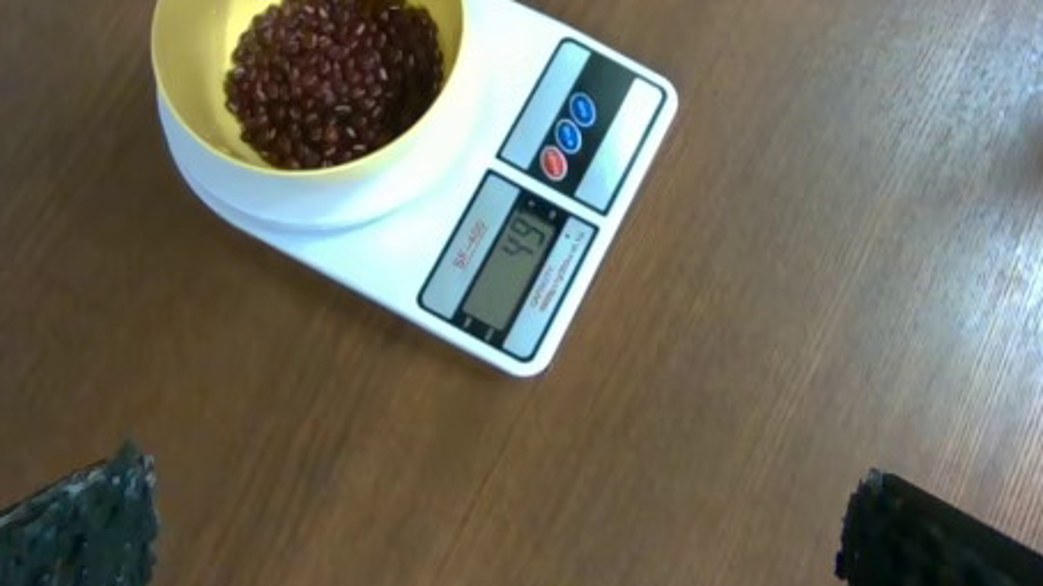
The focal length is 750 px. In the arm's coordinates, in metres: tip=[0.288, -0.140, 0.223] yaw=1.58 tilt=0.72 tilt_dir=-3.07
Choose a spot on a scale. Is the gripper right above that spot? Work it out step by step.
Scale: pixel (476, 258)
Going straight down, the gripper lands at: (537, 464)
Offset right in the image: about -0.026 m
Offset up in the image: about 0.085 m
Image right, in the arm's axes = (cos(yaw), sin(yaw)) = (cos(1.58), sin(1.58)) = (-0.009, 1.000)
Image up, in the arm's axes = (-sin(yaw), cos(yaw)) = (-1.000, -0.009)
Move = offset right * image right + offset up * image up = -0.026 * (-0.009, 1.000) + 0.085 * (-1.000, -0.009) = (-0.085, -0.027) m
Target = tip + move = (0.288, -0.140) + (-0.085, -0.027) = (0.203, -0.167) m
Length of the move = sqrt((-0.085)^2 + (-0.027)^2) = 0.089 m
Lined up (within 0.02 m)? 0.089 >= 0.02, so no
